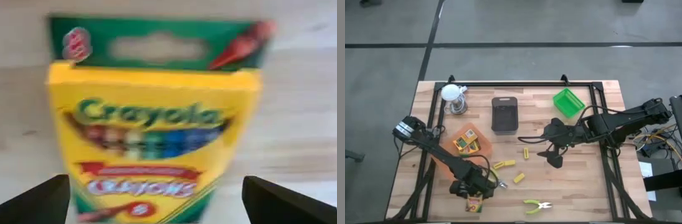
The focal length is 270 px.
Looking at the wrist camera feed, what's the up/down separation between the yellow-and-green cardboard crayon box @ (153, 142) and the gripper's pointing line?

1.9 cm up

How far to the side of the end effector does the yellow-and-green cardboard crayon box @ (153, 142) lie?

0.2 cm left

